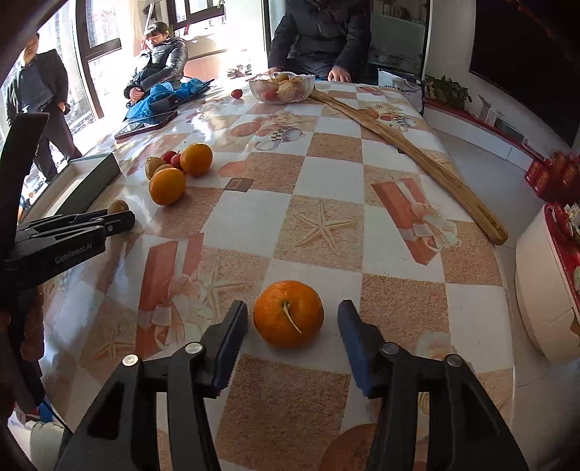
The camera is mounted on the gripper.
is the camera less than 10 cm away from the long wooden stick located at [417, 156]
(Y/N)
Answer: N
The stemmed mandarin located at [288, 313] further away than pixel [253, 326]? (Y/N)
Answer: N
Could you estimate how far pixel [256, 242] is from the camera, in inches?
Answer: 6.3 in
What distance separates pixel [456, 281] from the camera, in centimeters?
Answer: 12.9 cm
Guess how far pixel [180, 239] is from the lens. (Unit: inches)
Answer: 6.4 in
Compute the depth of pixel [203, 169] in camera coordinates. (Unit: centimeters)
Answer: 20.5 cm
